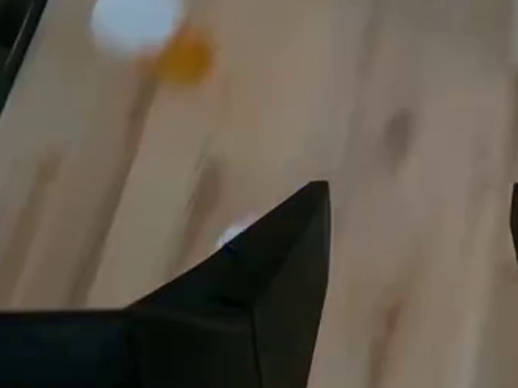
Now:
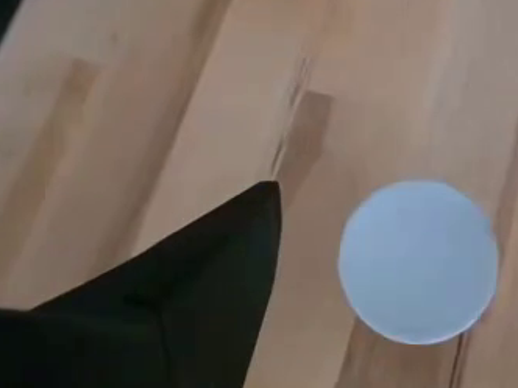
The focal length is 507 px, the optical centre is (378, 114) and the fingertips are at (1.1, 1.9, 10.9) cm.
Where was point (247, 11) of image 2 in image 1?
[166, 110]
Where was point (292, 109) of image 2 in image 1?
[199, 172]
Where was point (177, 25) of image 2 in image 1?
[114, 124]
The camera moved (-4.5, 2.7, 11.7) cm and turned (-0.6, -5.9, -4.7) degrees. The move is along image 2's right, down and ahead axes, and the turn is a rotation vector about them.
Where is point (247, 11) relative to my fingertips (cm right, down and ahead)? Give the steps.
Same point in image 1: (166, 110)
Lens distortion: small
Without the rotation = (166, 110) rotated by (0.6, 5.9, 4.7) degrees = (226, 90)
Shift in y = 90 - 11 = 79 px
Pixels from centre = 90 - 114 = -24 px
Depth = (focal length * move down - pixels from centre * move ahead) / shift = (507 * 2.7 - (-24) * 11.7) / 79 = (1368.9 - (-280.8)) / 79 = 1649.7 / 79 = 20.9 cm
Right of the camera = (x - centre x) * depth / focal length = (247 - 378) * 20.9 / 507 = -5.4 cm
Down from the camera = (y - centre y) * depth / focal length = (11 - 114) * 20.9 / 507 = -4.2 cm
From the fingertips = (right, down, depth) - fingertips = (-5.4, -4.2, 20.9) - (1.1, 1.9, 10.9) = (-6.5, -6.1, 10.0) cm
Between the fingers? no
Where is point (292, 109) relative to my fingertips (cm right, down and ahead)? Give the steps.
Same point in image 1: (199, 172)
Lens distortion: small
Without the rotation = (199, 172) rotated by (0.6, 5.9, 4.7) degrees = (252, 153)
Shift in y = 153 - 109 = 44 px
Pixels from centre = 153 - 114 = 39 px
Depth = (focal length * move down - pixels from centre * move ahead) / shift = (507 * 2.7 - 39 * 11.7) / 44 = (1368.9 - 456.3) / 44 = 912.6 / 44 = 20.7 cm
Right of the camera = (x - centre x) * depth / focal length = (292 - 378) * 20.7 / 507 = -3.5 cm
Down from the camera = (y - centre y) * depth / focal length = (109 - 114) * 20.7 / 507 = -0.2 cm
From the fingertips = (right, down, depth) - fingertips = (-3.5, -0.2, 20.7) - (1.1, 1.9, 10.9) = (-4.6, -2.1, 9.8) cm
Between the fingers? no
